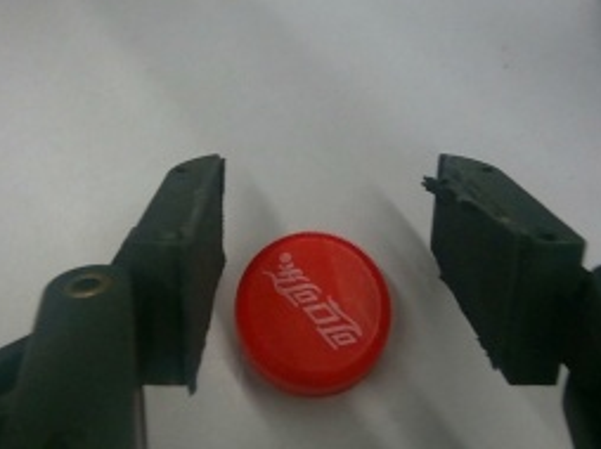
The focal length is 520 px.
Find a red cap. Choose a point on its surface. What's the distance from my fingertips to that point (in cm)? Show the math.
Where the fingertips would meet: at (323, 204), depth ≈ 11.2 cm
Red cap: at (313, 306), depth ≈ 9.2 cm
Forward = object depth − fingertip depth = 9.2 − 11.2 = -2.0 cm
Right of the fingertips ≈ -0.3 cm
Down from the fingertips ≈ 1.7 cm
Distance = √(forward² + right² + down²) = √((-2.0)² + (-0.3)² + 1.7²) = 2.6 cm
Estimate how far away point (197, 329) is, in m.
0.073
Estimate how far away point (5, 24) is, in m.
0.145
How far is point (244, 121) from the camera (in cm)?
12.7
